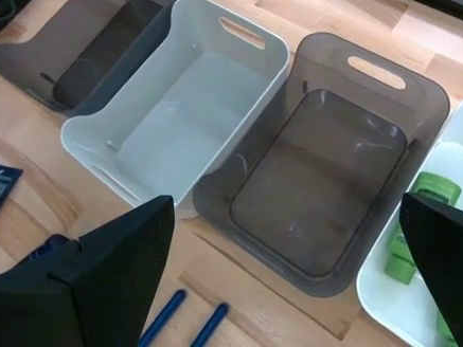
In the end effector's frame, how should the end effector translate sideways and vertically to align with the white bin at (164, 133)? It's 12.0 cm to the left and 5.6 cm down.
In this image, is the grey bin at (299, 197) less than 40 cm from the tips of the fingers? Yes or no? Yes.
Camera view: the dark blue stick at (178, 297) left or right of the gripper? Left.
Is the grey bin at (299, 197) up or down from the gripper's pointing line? To aim directly at the grey bin at (299, 197), the end effector must shift, in its own frame, down.
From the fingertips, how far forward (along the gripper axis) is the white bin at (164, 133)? Something like 27.1 cm.
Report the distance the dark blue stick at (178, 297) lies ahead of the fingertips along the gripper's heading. 15.8 cm forward.
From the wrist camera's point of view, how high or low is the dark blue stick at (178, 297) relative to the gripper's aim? Move 18.1 cm down.
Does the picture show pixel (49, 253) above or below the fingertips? In the picture, pixel (49, 253) is below the fingertips.
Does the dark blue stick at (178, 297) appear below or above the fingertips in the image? The dark blue stick at (178, 297) appears below the fingertips in the image.
